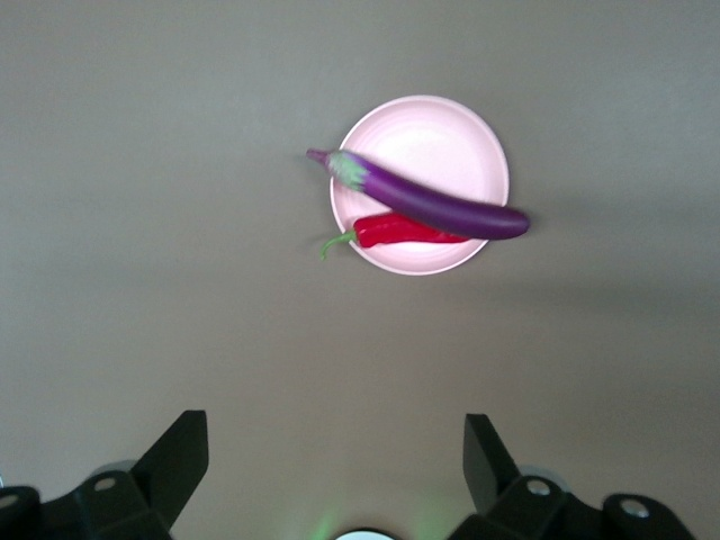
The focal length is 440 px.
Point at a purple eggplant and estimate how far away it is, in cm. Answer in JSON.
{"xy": [458, 216], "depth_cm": 45.6}
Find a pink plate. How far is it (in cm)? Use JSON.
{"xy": [425, 137], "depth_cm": 49.7}
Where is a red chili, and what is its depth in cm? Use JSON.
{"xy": [390, 227], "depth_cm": 49.2}
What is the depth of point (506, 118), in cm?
48.3
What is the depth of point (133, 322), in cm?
62.5
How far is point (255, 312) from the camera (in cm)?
59.3
